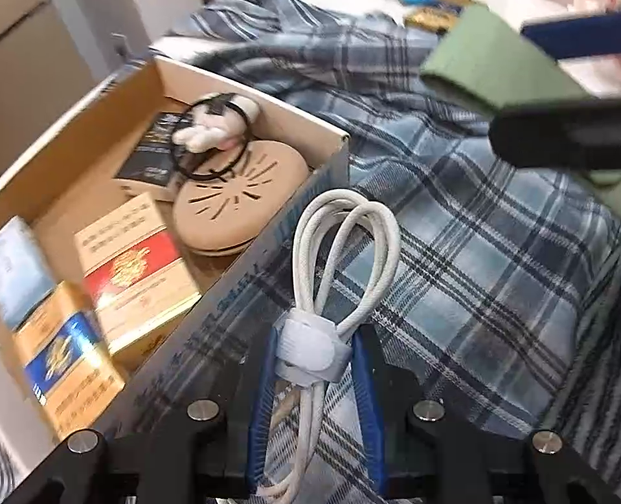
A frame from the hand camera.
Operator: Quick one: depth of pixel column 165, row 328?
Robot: approx. 0.180 m
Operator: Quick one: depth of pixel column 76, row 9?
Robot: approx. 1.098 m
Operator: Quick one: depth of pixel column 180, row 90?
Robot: approx. 0.266 m
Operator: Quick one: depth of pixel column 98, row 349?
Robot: approx. 0.174 m
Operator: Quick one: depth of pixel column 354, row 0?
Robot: approx. 0.367 m
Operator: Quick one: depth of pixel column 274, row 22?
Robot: approx. 0.327 m
